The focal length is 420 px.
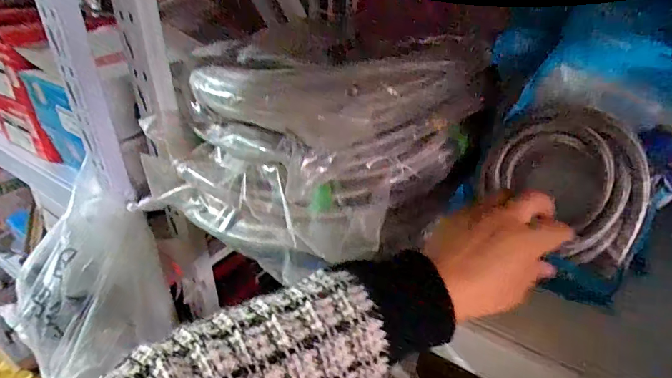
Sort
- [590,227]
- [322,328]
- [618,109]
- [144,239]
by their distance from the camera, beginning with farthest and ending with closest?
1. [144,239]
2. [618,109]
3. [590,227]
4. [322,328]

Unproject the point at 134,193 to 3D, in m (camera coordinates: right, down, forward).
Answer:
(-0.278, 0.006, 0.583)

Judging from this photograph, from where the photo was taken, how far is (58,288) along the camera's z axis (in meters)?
0.52

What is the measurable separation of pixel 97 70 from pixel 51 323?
31.2 centimetres

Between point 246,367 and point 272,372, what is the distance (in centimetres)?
1.6

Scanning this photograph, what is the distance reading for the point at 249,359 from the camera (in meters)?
0.24

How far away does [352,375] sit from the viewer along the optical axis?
10.61 inches

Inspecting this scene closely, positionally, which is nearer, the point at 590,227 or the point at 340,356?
the point at 340,356

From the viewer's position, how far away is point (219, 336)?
0.25 meters

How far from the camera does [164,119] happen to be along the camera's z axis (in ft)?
1.62

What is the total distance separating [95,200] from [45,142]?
0.39 m

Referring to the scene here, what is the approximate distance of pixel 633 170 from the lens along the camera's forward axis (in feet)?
1.18

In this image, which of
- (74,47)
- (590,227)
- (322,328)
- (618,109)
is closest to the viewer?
(322,328)

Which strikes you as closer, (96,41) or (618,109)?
(618,109)

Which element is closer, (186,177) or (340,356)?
(340,356)

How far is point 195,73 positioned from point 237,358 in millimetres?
307

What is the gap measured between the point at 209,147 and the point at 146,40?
0.13 meters

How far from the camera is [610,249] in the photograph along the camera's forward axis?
36.0cm

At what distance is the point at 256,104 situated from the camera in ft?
1.26

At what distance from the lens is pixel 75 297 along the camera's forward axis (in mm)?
519

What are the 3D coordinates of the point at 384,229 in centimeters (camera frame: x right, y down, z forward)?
(4.5, 3.7, 39.0)

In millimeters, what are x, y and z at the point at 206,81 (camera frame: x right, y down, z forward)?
(-128, -106, 421)

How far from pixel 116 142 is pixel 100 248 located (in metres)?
0.14
